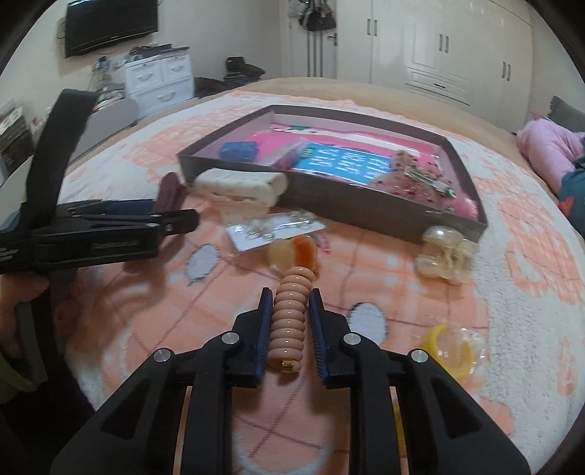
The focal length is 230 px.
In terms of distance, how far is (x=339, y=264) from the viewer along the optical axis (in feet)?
0.486

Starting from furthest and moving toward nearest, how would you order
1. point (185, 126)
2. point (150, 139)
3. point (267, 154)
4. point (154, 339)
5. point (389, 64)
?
point (389, 64)
point (185, 126)
point (150, 139)
point (267, 154)
point (154, 339)

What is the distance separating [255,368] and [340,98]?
752mm

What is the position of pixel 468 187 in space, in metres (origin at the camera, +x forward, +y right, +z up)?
(0.171, 0.182, 0.054)

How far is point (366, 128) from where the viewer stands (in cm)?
31.0

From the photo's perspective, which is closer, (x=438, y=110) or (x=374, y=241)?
(x=374, y=241)

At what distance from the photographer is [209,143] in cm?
24.9

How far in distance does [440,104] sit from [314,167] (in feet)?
4.509

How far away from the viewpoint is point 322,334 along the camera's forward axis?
0.081 m

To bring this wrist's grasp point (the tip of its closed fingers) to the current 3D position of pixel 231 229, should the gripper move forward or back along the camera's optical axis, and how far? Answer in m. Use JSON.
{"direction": "forward", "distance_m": 0.024}

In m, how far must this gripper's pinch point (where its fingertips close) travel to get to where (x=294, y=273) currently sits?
0.018

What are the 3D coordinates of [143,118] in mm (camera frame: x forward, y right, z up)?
(1058, -948, 786)

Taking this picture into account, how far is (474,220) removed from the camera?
0.407ft

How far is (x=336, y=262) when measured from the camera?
0.490 feet

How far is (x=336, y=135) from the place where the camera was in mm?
317

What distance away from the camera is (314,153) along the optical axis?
26.5 centimetres

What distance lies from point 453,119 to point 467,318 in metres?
0.946

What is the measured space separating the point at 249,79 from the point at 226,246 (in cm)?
240.6

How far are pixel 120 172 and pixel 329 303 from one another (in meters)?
0.362

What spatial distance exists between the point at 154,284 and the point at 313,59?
3.452m

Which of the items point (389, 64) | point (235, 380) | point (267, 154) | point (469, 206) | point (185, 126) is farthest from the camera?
point (389, 64)

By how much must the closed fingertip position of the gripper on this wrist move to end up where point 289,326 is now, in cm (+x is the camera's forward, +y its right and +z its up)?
(-2.8, -0.1, -0.4)

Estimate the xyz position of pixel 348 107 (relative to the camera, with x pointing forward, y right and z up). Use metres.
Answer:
(0.456, 0.138, 0.316)

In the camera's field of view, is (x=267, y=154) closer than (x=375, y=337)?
No

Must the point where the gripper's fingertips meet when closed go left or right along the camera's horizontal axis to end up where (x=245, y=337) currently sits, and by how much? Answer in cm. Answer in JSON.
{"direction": "left", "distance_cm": 1.8}

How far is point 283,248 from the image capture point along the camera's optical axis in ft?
0.446

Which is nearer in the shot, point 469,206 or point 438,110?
point 469,206
